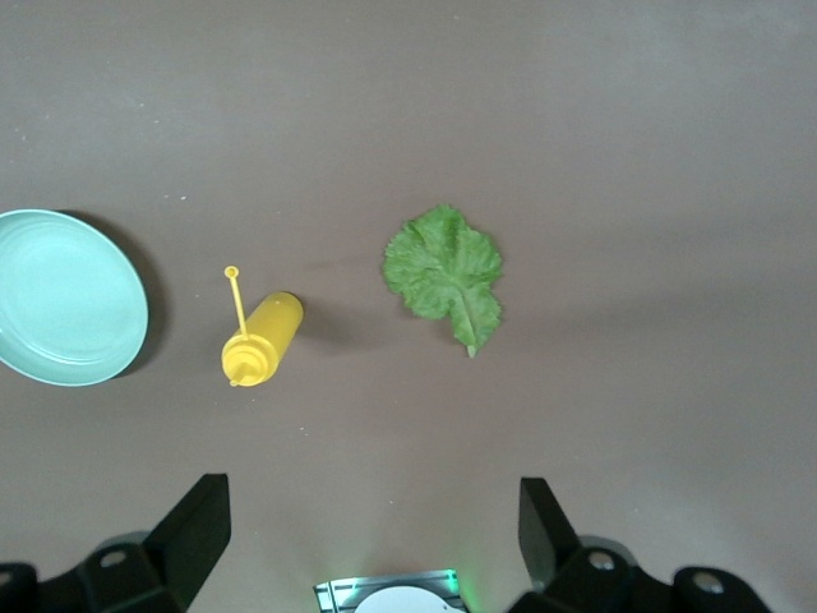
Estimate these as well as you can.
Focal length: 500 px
The lettuce leaf at column 443, row 264 lies ahead of the gripper tips, along the gripper axis, by 373 mm.
The left/right gap between the gripper fingers and the lettuce leaf at column 443, row 264 measures 48 mm right.
In the gripper's frame, the lettuce leaf at column 443, row 264 sits relative to its pointing line, up or down, at 64 mm up.
Ignoring sideways offset, the yellow squeeze bottle at column 253, row 351 is ahead of the fingertips along the gripper's pointing direction by 249 mm.
The left/right displacement of the yellow squeeze bottle at column 253, row 351 relative to the tool tip is 119 mm left.
